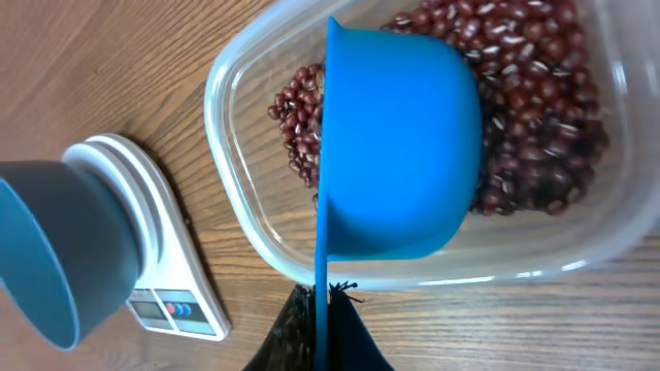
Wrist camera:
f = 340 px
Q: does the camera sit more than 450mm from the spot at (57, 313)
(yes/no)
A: No
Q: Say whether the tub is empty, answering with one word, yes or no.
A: No
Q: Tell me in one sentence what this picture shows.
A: The picture shows a blue scoop over a clear container of dark red beans, next to a cup on a white scale on a wooden surface.
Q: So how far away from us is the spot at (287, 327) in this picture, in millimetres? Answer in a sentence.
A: The spot at (287, 327) appears at a camera distance of 68mm.
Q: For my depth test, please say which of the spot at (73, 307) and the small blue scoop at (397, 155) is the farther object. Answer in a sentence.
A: Of the spot at (73, 307) and the small blue scoop at (397, 155), the one with the larger depth is the spot at (73, 307).
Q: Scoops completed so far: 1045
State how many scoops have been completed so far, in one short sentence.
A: 1045 scoops have been completed so far.
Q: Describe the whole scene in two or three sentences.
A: A clear plastic tub holding dark red beans sits on a wooden surface, with a blue scoop held over it. To the left, a blue-grey cup rests on a small white digital scale. Part of a black gripper is visible at the bottom edge.
